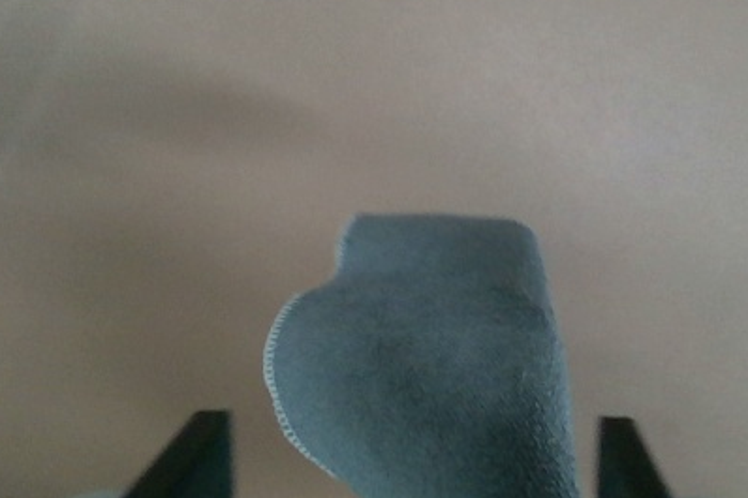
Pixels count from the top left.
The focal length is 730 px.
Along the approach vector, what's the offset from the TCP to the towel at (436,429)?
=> 2.5 cm
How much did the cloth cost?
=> Can't tell from the photo.
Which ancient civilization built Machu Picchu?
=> The Inca.
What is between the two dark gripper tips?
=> A folded blue-grey cloth is between them.
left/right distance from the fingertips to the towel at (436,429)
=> 0.4 cm to the right
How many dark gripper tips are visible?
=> Two.
